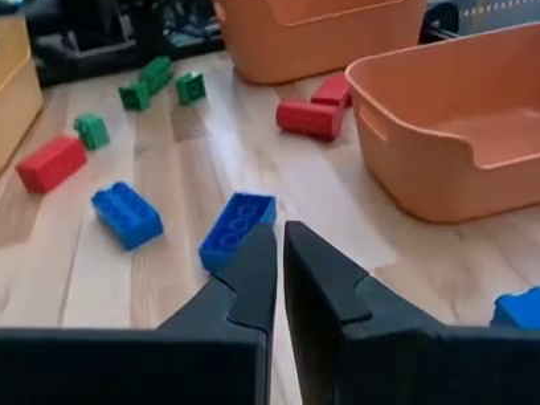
With two side-by-side cameras at this spot, which would have the bigger pixel offset between views: the green brick @ (89, 125) or the blue brick @ (250, 208)?
the blue brick

If you convert top-origin pixel y to y-up coordinates using y' = height - y, which has the larger y', the green brick @ (89, 125) or the blue block @ (130, 217)?
the green brick

In a horizontally mirrored copy of this shot, the green brick @ (89, 125) sits on which side of the blue brick @ (250, 208), right or left?
right

The arm nudges the blue block @ (130, 217) directly toward the blue brick @ (250, 208). In which image direction does the blue block @ (130, 217) move, left or right?
right

To keep the blue block @ (130, 217) in the shot while discarding one half, left or right, which half goes?
right

Considering only the green brick @ (89, 125) and the blue brick @ (250, 208), is the green brick @ (89, 125) in the foreground or the background?
the background

